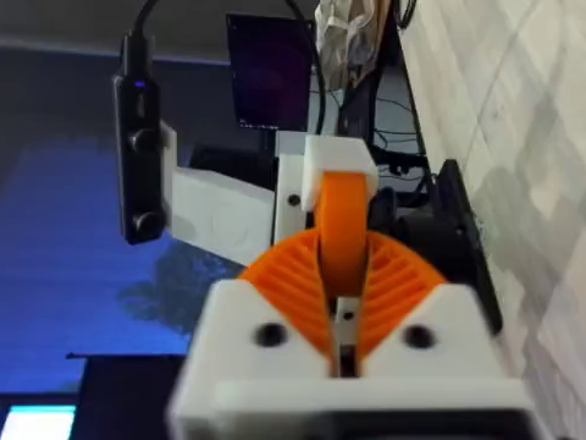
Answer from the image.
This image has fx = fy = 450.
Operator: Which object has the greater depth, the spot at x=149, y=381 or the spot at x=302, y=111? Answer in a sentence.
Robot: Of the spot at x=149, y=381 and the spot at x=302, y=111, the camera is farther from the spot at x=302, y=111.
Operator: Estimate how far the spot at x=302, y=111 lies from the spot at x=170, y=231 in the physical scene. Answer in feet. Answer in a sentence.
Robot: The actual distance between the spot at x=170, y=231 and the spot at x=302, y=111 is close to 6.1 feet.
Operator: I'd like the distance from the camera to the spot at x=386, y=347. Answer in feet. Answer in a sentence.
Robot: The spot at x=386, y=347 is at a depth of 0.4 feet.
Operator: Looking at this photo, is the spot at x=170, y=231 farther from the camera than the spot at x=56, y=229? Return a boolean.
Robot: False
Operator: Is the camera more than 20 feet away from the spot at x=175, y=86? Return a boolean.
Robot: False
